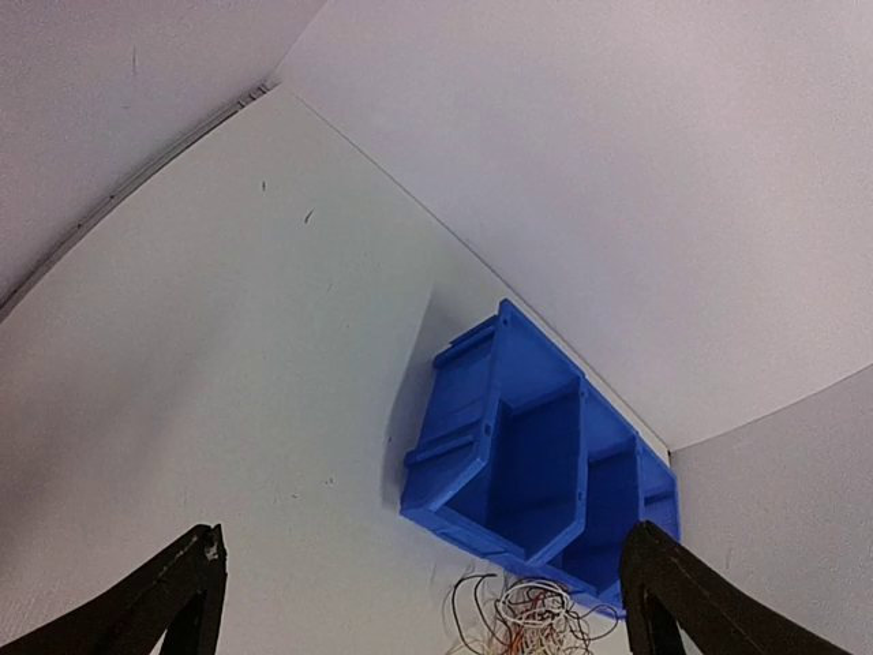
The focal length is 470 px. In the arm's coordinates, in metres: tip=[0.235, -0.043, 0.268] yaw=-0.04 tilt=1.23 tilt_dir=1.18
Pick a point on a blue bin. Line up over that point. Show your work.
Blue bin: at (532, 476)
Where the gripper would land: (150, 566)
Error right in the picture ≈ 0.363 m
Error up in the picture ≈ 0.143 m
Picture right, in the arm's axes = (cos(yaw), sin(yaw)) = (cos(-0.04), sin(-0.04)) = (0.999, -0.040)
Picture up, in the arm's axes = (-sin(yaw), cos(yaw)) = (0.040, 0.999)
Move = error right · picture right + error up · picture up = 0.363 · (0.999, -0.040) + 0.143 · (0.040, 0.999) = (0.368, 0.128) m
New position = tip + move = (0.235, -0.043) + (0.368, 0.128) = (0.603, 0.085) m
Length of the move = √(0.368² + 0.128²) = 0.390 m
Lined up before moving (within 0.02 m)? 0.390 ≥ 0.02, so no
